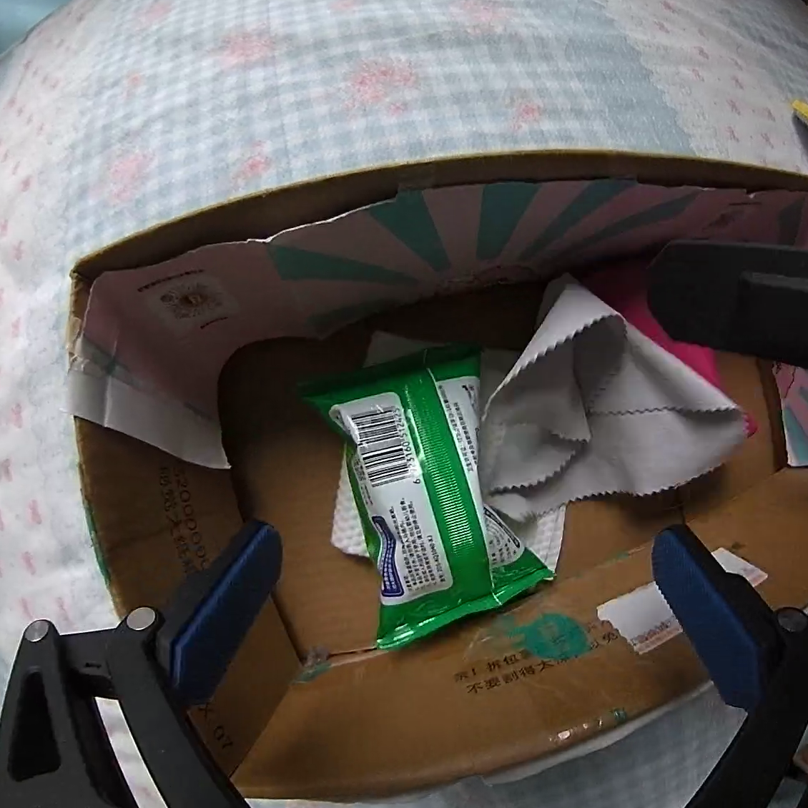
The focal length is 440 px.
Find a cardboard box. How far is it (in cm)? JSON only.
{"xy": [315, 713], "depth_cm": 12.7}
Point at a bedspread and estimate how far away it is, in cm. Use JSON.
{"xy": [176, 91], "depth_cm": 19.1}
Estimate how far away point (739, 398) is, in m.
0.224
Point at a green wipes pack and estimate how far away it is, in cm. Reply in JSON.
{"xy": [446, 555], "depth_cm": 15.0}
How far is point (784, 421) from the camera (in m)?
0.216
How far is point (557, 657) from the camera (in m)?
0.137
